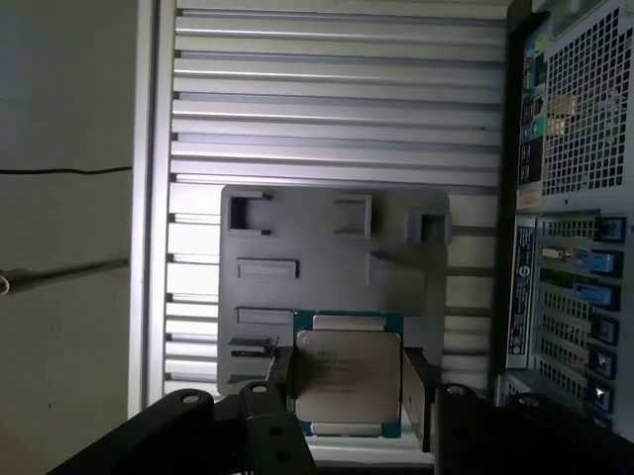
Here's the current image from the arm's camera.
Operator: Where along the depth axis is the cpu @ (349,364), counting from the camera?
Robot: 0.158 metres
Operator: Looking at this photo, would you say the surface at (83,419) is nearer to the camera than the grey tray @ (297,237)? True or false?
Robot: false
Operator: Out of the surface at (419,179) and the surface at (82,30), which is closer in?
Robot: the surface at (419,179)
Operator: Could you check which is nearer to the camera, the surface at (341,255) or the surface at (559,148)?
Robot: the surface at (559,148)
Operator: How far away from the viewer does the surface at (156,323) sit?
Robot: 0.389 metres
Operator: depth from camera for the surface at (136,206)
Robot: 0.384 metres
